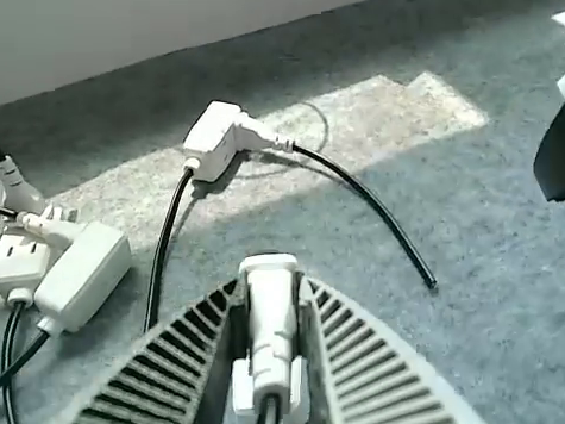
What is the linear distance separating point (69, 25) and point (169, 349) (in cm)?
36.1

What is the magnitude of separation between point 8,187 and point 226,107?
0.434 feet

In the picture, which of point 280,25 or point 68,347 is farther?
point 280,25

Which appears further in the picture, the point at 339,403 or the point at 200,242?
the point at 200,242

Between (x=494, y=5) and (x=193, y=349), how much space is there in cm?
48.3

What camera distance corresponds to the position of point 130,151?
354 millimetres

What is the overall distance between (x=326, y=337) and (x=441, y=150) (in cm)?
25.9

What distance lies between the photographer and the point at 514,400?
0.220 metres

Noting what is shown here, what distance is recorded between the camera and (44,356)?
0.245 meters

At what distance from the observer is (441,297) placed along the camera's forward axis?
25.8cm

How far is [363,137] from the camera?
35.3cm

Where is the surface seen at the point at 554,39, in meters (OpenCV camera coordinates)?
(0.218, -0.138, 0.431)

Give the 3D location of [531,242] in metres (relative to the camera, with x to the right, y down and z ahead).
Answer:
(0.129, 0.016, 0.279)

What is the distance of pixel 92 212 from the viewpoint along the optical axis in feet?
1.028

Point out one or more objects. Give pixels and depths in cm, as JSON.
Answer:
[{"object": "white two-prong plug", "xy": [269, 330], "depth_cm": 12.5}]

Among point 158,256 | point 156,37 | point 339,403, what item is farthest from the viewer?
point 156,37

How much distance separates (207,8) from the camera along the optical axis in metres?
0.437

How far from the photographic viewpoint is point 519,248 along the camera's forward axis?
27.7 centimetres
